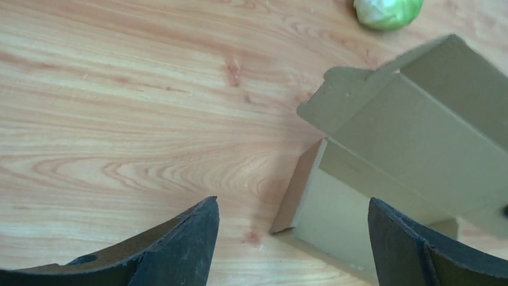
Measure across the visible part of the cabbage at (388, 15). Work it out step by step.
Actual size ≈ 8.0 cm
Edge pixels: (357, 15), (417, 15)
Size in the image = 417 - 357 = 60 px
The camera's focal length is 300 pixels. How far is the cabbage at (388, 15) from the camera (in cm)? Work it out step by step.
Distance = focal length · actual size / size in the image = 300 · 8.0 / 60 = 40.0 cm
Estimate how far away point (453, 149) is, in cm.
24.3
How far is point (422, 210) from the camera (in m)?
0.324
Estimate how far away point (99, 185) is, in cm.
23.2
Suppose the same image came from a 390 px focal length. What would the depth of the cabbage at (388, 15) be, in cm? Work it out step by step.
Distance = focal length · actual size / size in the image = 390 · 8.0 / 60 = 52.0 cm
